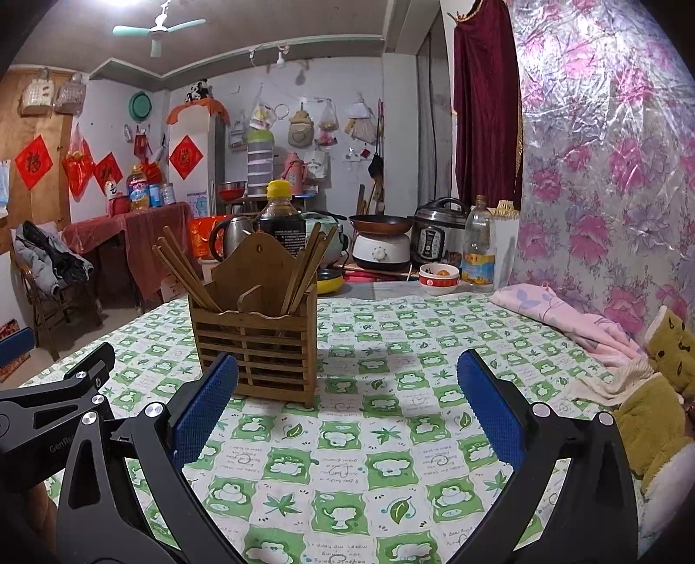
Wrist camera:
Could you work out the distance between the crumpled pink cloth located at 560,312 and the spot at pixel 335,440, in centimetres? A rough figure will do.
51 centimetres
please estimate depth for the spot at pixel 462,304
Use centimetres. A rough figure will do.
63 centimetres
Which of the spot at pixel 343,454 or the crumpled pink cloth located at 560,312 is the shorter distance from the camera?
the spot at pixel 343,454
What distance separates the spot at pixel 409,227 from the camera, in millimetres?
984 millimetres
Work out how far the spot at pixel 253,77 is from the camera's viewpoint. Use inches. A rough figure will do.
82 inches
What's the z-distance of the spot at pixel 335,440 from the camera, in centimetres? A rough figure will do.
24 centimetres
